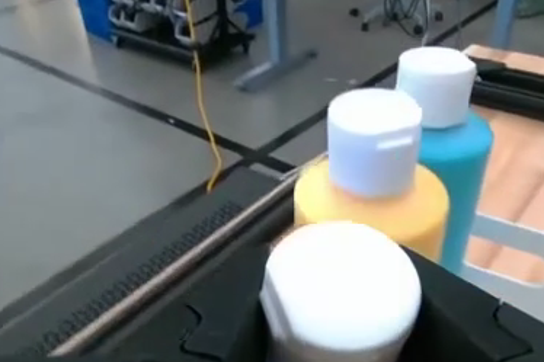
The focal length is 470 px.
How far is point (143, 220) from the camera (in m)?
1.71
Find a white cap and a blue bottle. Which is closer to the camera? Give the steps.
White cap: at (342, 285), depth ≈ 8.1 cm
Blue bottle: at (435, 67), depth ≈ 16.3 cm
Depths: 8.1 < 16.3
Answer: white cap
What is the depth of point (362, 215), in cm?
13.4
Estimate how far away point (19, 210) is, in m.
1.78
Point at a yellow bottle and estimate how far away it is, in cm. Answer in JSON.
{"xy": [367, 188], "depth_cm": 13.5}
